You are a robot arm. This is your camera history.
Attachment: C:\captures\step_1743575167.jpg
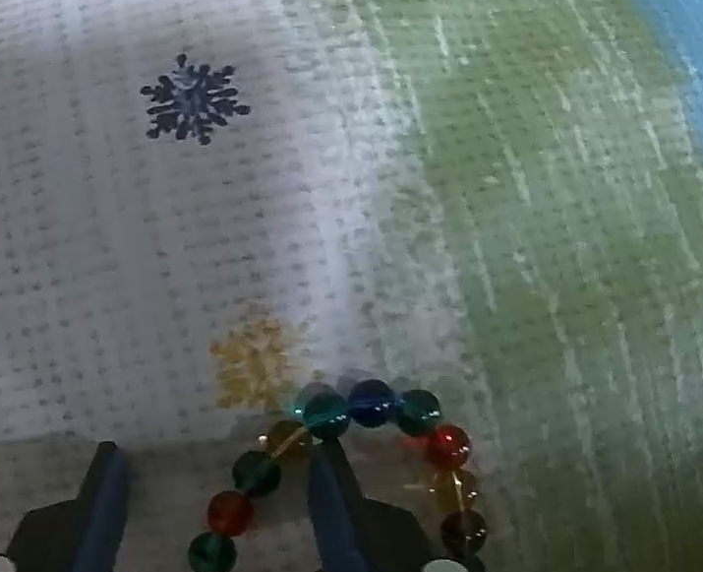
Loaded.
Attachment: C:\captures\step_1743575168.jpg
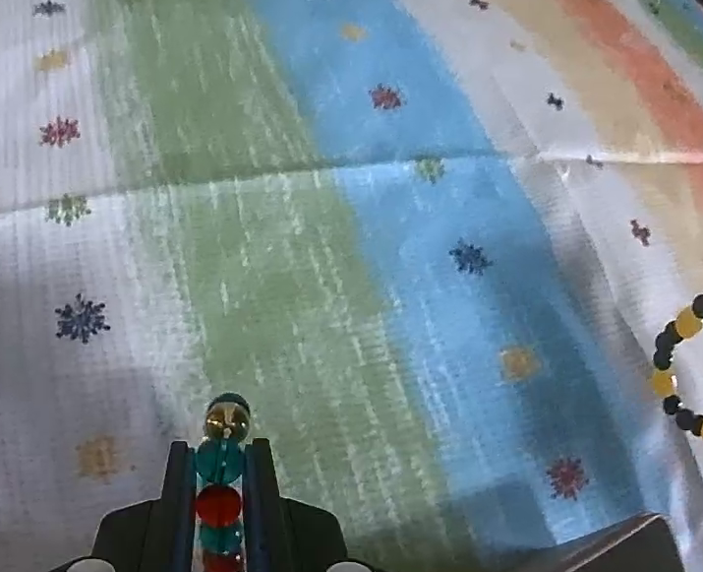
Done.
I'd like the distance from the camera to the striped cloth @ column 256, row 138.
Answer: About 319 mm
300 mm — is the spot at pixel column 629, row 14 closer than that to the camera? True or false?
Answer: False
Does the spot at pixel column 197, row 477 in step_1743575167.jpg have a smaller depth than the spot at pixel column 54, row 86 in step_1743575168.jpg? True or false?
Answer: True
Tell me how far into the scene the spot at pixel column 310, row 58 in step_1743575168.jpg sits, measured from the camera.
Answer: About 369 mm
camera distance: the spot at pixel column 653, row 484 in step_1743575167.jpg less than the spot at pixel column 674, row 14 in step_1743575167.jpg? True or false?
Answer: True
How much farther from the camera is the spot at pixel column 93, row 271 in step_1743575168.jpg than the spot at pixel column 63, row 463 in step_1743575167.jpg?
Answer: 143 mm
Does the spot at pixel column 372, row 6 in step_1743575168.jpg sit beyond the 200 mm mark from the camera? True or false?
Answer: True
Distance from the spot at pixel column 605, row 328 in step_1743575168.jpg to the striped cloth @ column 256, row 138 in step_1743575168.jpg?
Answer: About 219 mm
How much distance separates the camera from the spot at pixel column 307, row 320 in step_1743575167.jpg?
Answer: About 124 mm
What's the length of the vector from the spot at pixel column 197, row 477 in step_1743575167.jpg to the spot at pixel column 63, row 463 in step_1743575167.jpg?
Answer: About 28 mm
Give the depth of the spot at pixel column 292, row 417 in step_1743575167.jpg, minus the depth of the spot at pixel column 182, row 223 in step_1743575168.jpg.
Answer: -158 mm
